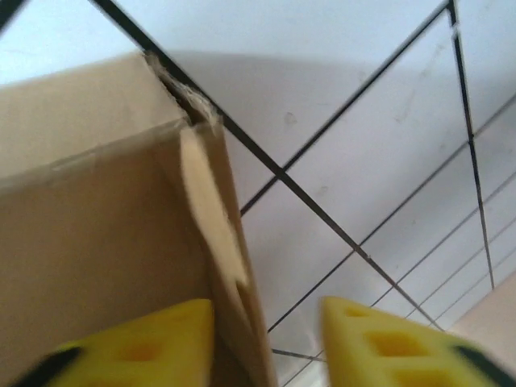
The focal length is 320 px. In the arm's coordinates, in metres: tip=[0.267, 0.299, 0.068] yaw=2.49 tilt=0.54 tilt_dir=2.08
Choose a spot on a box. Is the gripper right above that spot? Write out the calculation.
Box: at (105, 247)
Where the gripper would land: (198, 209)
Offset right in the picture ≈ -0.038 m
Offset up in the picture ≈ 0.000 m
Picture right, in the arm's axes = (cos(yaw), sin(yaw)) = (cos(2.49), sin(2.49)) = (-0.795, 0.606)
Picture up, in the arm's axes = (-sin(yaw), cos(yaw)) = (-0.606, -0.795)
Move = offset right × picture right + offset up × picture up = -0.038 × (-0.795, 0.606) + 0.000 × (-0.606, -0.795) = (0.030, -0.023) m
Target = tip + move = (0.267, 0.299) + (0.030, -0.023) = (0.297, 0.276) m
Distance to move = √(0.030² + (-0.023)²) = 0.038 m
Lined up (within 0.02 m)? 0.038 ≥ 0.02, so no
